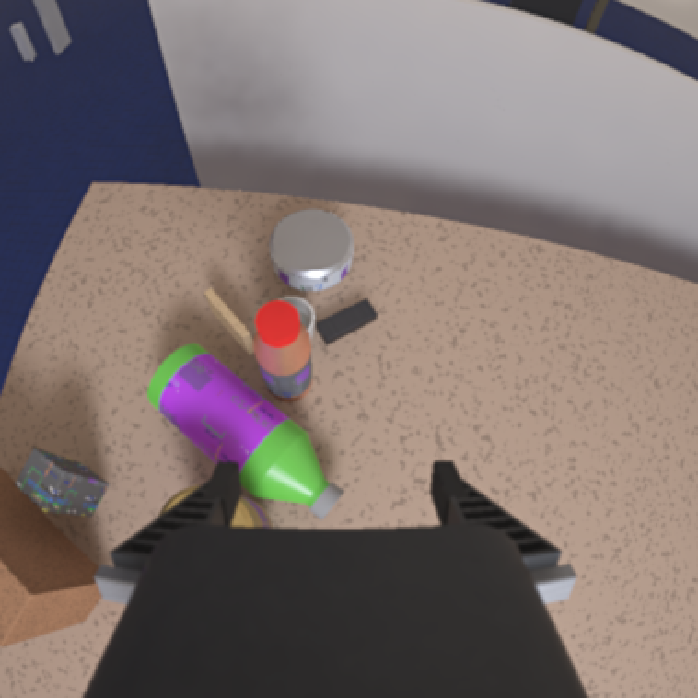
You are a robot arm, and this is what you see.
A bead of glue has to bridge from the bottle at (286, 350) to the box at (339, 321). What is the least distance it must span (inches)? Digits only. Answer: 1
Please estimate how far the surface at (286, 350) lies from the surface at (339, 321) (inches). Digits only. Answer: 5
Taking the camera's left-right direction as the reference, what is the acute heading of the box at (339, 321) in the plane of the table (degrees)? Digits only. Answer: 31
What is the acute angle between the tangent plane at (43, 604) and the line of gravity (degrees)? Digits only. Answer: 0
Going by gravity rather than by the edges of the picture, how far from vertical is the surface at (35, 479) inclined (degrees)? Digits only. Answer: 90
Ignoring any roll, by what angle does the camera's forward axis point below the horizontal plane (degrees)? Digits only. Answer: 68
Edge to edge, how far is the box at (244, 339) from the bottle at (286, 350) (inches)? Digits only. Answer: 1
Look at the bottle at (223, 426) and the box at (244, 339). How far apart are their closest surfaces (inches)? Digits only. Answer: 1
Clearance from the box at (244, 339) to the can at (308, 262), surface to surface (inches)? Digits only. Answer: 3
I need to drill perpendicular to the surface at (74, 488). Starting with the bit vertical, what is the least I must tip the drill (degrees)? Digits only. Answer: 90
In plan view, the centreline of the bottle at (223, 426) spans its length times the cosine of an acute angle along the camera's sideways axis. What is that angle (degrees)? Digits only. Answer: 37
